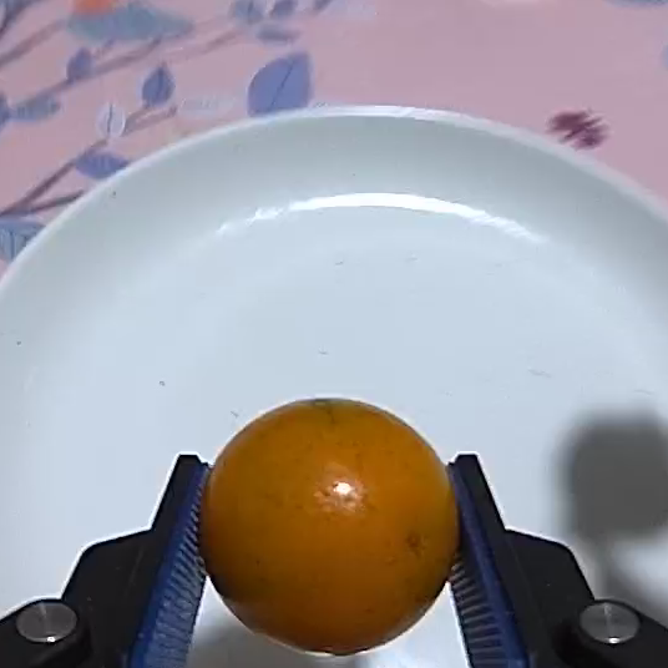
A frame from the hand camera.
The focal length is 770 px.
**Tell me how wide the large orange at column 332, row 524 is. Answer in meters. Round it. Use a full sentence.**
The large orange at column 332, row 524 measures 0.04 meters across.

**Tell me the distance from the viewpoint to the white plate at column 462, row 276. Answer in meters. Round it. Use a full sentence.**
The z-distance from the camera to the white plate at column 462, row 276 is 0.27 meters.

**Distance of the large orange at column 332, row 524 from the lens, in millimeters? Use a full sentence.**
The distance between the lens and the large orange at column 332, row 524 is 96 millimeters.

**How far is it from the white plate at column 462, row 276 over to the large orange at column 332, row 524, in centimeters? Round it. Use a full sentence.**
The large orange at column 332, row 524 lies at a distance from the white plate at column 462, row 276 of about 18 centimeters.

